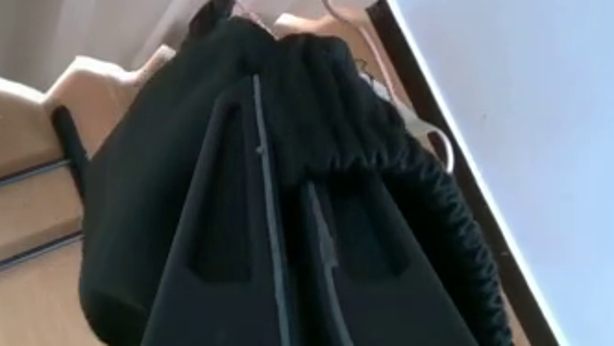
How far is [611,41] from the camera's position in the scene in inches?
53.38

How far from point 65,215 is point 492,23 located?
1.115m

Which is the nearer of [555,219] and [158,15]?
[158,15]

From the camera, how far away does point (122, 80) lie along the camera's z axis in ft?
4.571

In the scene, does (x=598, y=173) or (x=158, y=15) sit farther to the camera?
(x=598, y=173)

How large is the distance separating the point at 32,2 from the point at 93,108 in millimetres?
425

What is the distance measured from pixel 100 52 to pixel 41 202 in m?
0.354

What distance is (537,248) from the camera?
5.541 feet

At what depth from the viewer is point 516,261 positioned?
1738 millimetres

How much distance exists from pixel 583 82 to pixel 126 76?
3.437 feet

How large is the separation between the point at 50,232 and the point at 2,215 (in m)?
0.103

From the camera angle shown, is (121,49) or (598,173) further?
(598,173)

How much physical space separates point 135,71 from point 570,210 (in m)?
1.106

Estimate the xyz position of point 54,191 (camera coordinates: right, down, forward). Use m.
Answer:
(-0.545, 0.040, 1.253)

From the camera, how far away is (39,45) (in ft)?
3.540

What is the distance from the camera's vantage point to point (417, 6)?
5.517 feet

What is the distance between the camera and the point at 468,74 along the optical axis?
1644mm

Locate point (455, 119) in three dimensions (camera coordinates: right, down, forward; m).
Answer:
(0.403, -0.153, 1.728)

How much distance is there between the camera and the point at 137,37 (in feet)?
4.052

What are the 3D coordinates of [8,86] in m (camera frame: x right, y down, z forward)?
(-0.658, -0.190, 1.249)

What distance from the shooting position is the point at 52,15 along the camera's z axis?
3.225 feet
